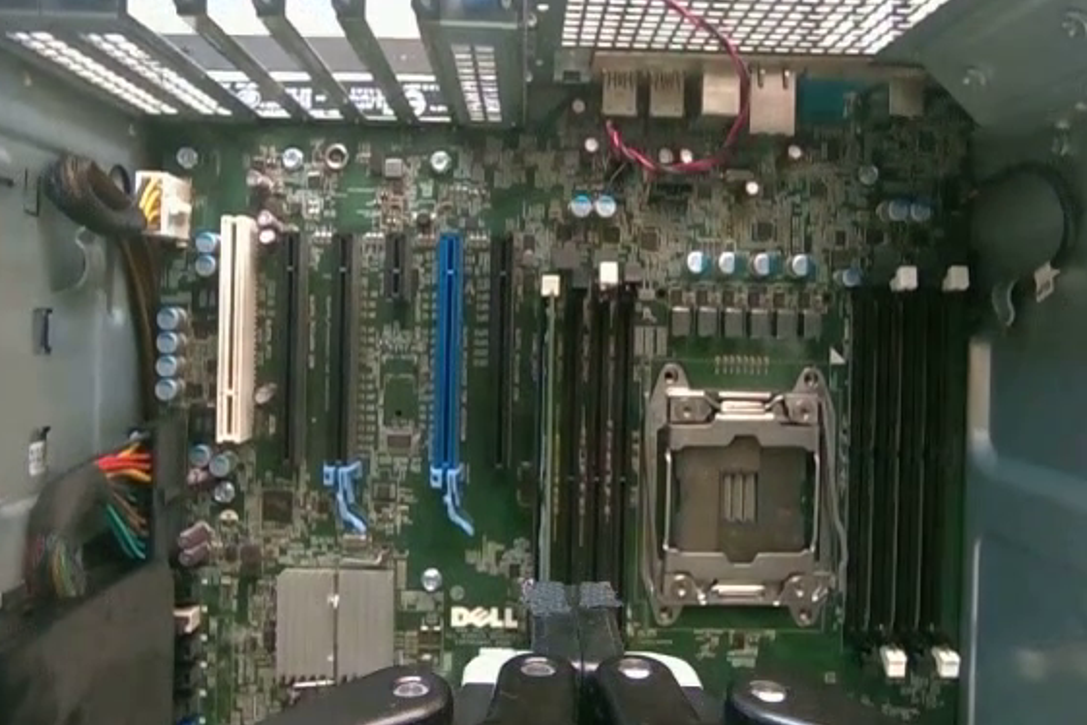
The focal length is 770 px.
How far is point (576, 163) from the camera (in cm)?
30.5
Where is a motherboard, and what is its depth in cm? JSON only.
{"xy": [469, 367], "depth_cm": 30.5}
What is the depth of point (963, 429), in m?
0.307
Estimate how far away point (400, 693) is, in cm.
8.8
